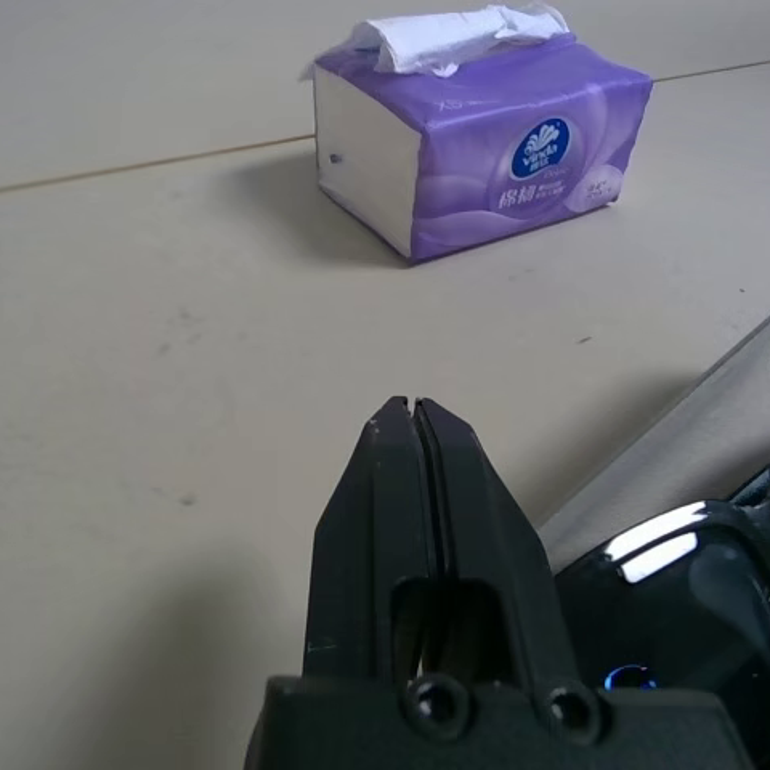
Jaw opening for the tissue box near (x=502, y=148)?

About 7.4 cm.

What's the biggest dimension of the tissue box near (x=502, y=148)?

About 14.7 cm.

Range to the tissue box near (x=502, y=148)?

About 25.1 cm.

